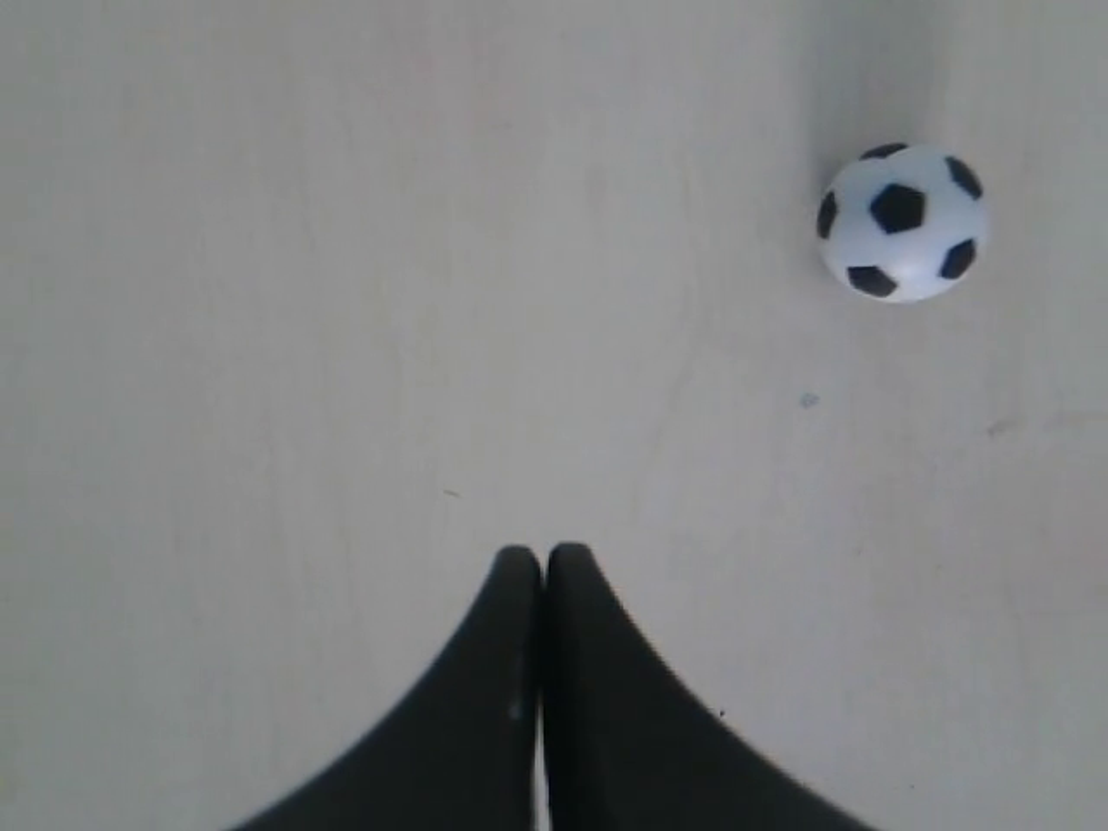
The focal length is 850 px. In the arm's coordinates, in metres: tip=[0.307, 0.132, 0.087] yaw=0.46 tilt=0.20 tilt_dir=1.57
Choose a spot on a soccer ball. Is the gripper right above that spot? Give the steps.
Soccer ball: pixel (902, 224)
Going straight down, the gripper lands at: (509, 440)
Error right in the picture ≈ 0.079 m
Error up in the picture ≈ 0.054 m
Picture right, in the arm's axes = (cos(yaw), sin(yaw)) = (cos(0.46), sin(0.46)) = (0.896, 0.444)
Picture up, in the arm's axes = (-sin(yaw), cos(yaw)) = (-0.444, 0.896)
Move = error right × picture right + error up × picture up = 0.079 × (0.896, 0.444) + 0.054 × (-0.444, 0.896) = (0.047, 0.083) m
Target = tip + move = (0.307, 0.132) + (0.047, 0.083) = (0.354, 0.215) m
Distance to move = √(0.047² + 0.083²) = 0.095 m
Lined up (within 0.02 m)? 0.095 ≥ 0.02, so no
